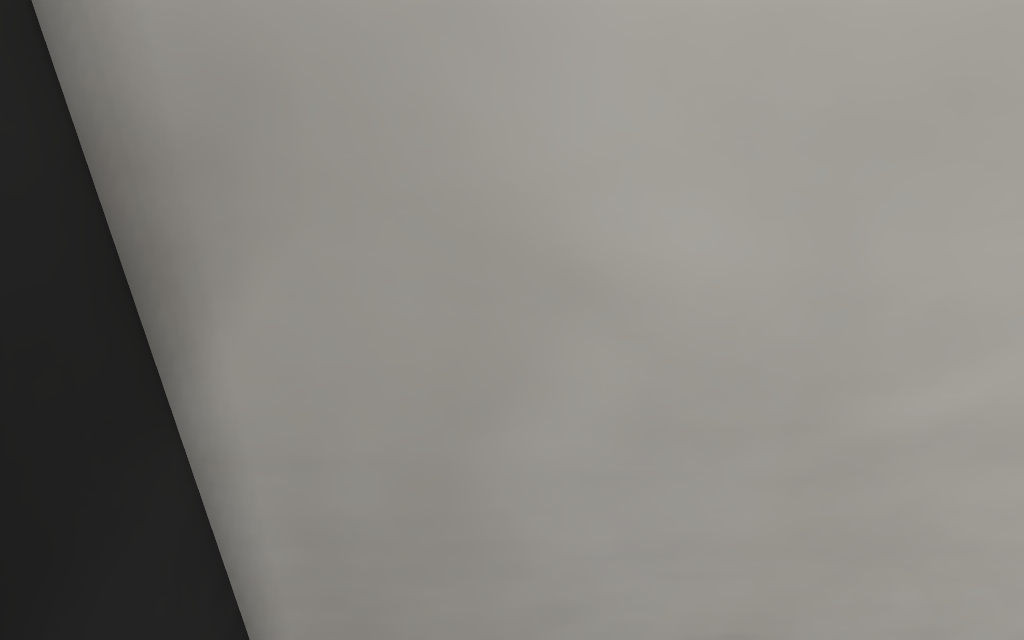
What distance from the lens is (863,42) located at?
0.27 meters

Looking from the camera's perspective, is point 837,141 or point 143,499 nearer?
point 837,141

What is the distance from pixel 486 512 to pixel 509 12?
1.285 feet

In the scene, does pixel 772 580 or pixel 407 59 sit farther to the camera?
pixel 772 580

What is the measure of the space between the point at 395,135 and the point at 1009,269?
1.263 feet

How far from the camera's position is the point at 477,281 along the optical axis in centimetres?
34.1

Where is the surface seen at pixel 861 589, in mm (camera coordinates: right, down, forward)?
(392, 303, 638)

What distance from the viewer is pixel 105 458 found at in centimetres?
31.7

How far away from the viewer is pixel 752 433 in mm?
449

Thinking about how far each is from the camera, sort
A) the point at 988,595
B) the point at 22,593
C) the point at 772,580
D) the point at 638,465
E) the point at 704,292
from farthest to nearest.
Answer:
the point at 988,595
the point at 772,580
the point at 638,465
the point at 704,292
the point at 22,593

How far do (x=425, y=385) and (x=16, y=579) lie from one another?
0.23m

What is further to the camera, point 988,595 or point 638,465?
point 988,595

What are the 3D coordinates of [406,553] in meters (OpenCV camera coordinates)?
(-0.099, 0.219, 0.532)

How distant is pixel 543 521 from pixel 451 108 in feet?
1.23

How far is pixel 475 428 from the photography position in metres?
0.43

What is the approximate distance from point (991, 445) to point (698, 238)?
0.36 m

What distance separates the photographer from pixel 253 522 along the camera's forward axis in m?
0.49

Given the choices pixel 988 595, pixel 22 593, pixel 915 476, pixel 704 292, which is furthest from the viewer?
pixel 988 595

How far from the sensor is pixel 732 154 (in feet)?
0.98

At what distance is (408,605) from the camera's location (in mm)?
598

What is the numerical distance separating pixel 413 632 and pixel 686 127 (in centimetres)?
60.4

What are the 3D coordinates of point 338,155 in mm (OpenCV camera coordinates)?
(-88, -83, 287)

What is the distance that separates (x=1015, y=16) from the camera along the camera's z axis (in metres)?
0.26
